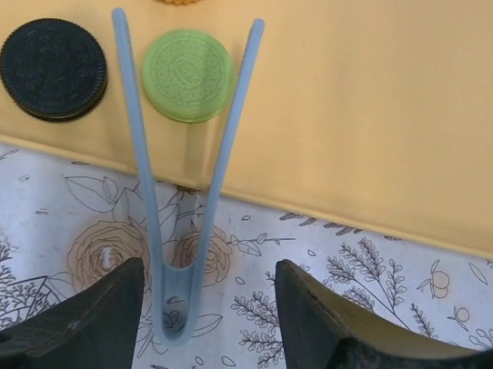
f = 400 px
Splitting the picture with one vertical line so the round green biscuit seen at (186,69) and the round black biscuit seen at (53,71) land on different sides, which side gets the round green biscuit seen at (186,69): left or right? right
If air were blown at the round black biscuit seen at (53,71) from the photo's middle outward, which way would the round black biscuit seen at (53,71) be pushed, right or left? left
